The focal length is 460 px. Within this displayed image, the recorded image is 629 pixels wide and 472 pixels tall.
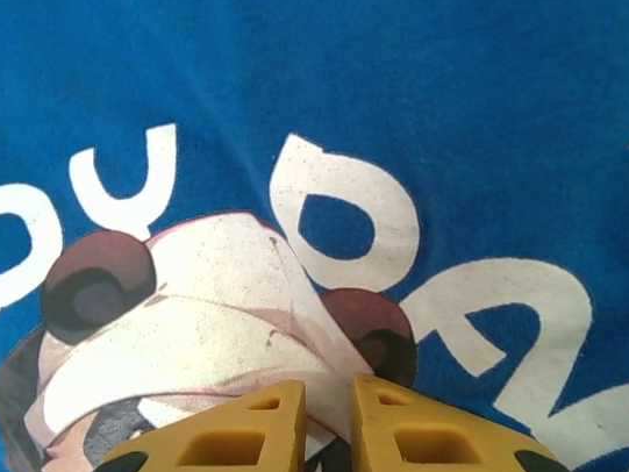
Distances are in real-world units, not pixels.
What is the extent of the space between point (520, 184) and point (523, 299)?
2.1 cm

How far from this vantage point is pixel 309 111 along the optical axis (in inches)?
3.46

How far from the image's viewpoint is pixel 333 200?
9.2cm

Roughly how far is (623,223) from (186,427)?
0.078 m

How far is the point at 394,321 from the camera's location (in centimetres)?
9.3

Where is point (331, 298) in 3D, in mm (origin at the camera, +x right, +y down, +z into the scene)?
(4, 13, 97)

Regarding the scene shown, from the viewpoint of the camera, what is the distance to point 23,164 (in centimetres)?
11.0

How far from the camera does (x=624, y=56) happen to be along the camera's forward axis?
6.9 centimetres

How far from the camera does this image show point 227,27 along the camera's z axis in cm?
8.9

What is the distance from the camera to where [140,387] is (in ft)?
0.341

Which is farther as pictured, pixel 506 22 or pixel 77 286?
pixel 77 286

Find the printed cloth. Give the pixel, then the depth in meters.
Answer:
(477, 74), 0.077 meters

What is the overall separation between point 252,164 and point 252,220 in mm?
12

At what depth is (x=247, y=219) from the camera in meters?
0.099

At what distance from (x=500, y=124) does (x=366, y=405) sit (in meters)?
0.053

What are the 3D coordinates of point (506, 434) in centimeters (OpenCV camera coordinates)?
(2.9, 3.0, 6.8)

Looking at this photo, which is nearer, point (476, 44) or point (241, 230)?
point (476, 44)
